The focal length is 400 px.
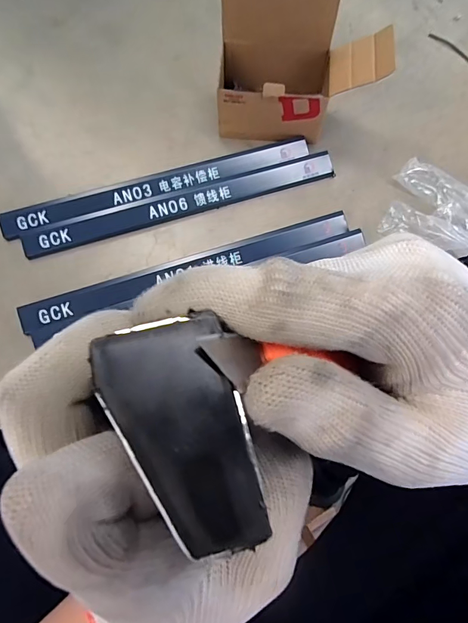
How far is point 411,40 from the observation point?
1298 mm

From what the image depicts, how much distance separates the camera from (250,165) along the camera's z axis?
3.500 ft

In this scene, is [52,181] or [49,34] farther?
[49,34]

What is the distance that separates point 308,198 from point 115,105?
63.1 cm

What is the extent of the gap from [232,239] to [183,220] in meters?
0.134

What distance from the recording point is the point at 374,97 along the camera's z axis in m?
1.142

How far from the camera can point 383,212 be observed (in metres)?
1.042

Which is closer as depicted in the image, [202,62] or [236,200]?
[236,200]

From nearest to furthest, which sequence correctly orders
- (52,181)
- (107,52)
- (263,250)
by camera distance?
(263,250) → (52,181) → (107,52)

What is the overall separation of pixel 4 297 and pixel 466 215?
3.812ft

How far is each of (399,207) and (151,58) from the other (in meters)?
0.872

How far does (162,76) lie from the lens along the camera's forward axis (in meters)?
1.196

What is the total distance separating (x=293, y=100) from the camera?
978 mm

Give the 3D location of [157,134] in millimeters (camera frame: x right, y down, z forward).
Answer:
(-216, -503, 1134)

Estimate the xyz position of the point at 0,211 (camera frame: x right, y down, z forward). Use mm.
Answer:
(-600, -259, 1050)

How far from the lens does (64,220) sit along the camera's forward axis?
1013mm

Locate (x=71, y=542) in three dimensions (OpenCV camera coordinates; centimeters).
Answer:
(-3.8, 5.3, 9.7)

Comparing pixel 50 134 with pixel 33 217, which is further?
pixel 50 134

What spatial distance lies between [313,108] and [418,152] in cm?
35.5

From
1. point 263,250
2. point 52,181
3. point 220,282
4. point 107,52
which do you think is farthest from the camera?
point 107,52

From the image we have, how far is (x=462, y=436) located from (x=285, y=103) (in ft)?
3.372

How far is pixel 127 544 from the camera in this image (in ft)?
0.360

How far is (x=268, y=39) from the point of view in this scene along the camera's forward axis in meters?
1.000
